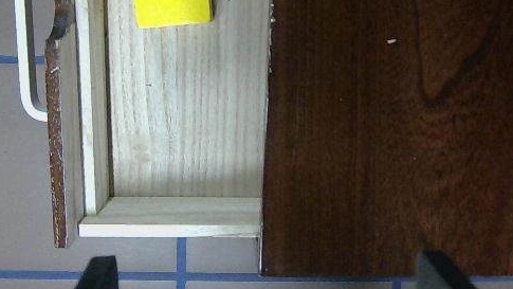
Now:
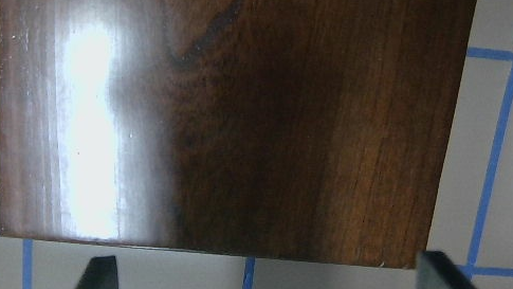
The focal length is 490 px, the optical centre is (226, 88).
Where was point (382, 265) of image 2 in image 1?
out of view
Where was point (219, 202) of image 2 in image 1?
[466, 230]
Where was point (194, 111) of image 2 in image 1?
[444, 147]
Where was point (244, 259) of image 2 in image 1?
[390, 285]
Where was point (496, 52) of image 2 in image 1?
out of view
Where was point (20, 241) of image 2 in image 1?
[173, 282]
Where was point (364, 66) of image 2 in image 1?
out of view
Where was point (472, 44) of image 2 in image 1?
out of view
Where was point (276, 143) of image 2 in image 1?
out of view
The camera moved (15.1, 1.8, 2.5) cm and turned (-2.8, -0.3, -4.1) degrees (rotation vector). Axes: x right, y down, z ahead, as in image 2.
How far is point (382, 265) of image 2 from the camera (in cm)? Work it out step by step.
Match in image 1: out of view, so can't triangulate
Estimated depth ≈ 29.8 cm
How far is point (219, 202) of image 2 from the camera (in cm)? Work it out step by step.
Match in image 1: (466, 230)
Lens distortion: small
With the camera's turn undone = (466, 230) rotated by (2.8, 0.3, 4.1) degrees = (456, 221)
Shift in x = 456 - 219 = 237 px
Pixels from centre = 456 - 226 = 230 px
Depth = (focal length × move right - pixels from centre × move ahead) / shift = (490 × 15.1 - 230 × 2.5) / 237 = (7399 - 575) / 237 = 6824 / 237 = 28.8 cm
